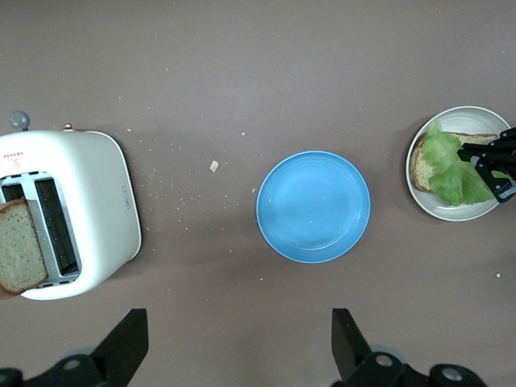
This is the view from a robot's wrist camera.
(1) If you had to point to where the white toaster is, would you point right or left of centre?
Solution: left
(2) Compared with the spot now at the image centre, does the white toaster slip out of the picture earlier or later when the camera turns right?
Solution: earlier
